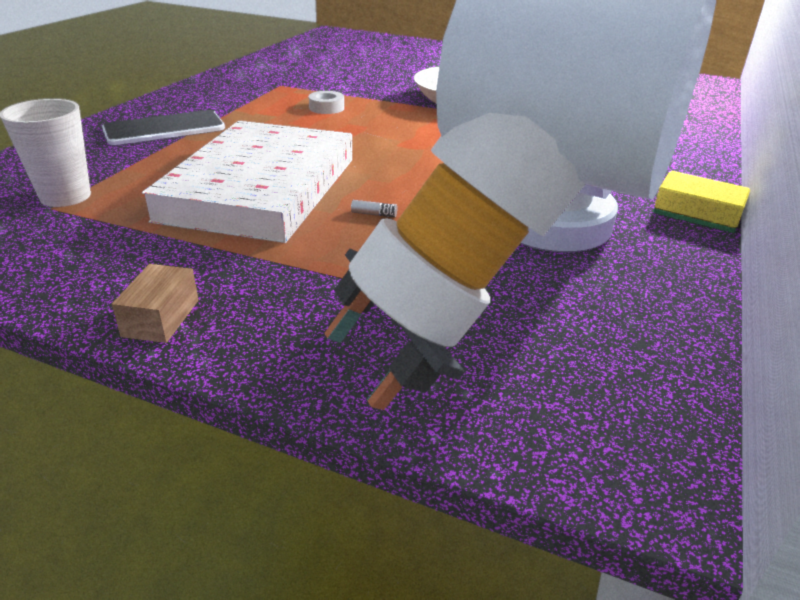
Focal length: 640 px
- the battery at <374, 208> distance from viewpoint: 27.9 inches
- further back: the sponge at <701, 201> or the block at <155, 303>: the sponge
- extra camera distance point <542, 589> compared to point <110, 198>: 23.0 inches
